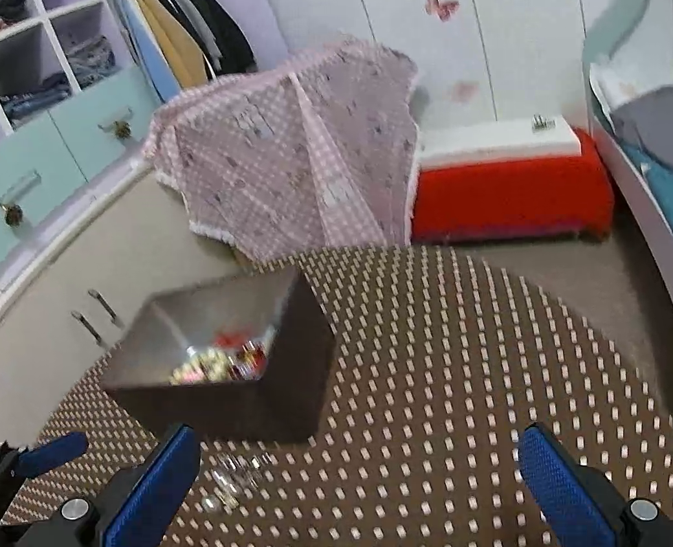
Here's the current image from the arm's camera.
### Give the 3D distance separating point [523, 325] and point [251, 456].
19.4 centimeters

### Do you think point [513, 138] or point [398, 391] is closer to the camera?
point [398, 391]

### how far apart point [375, 376] and point [398, 391]
2.1 centimeters

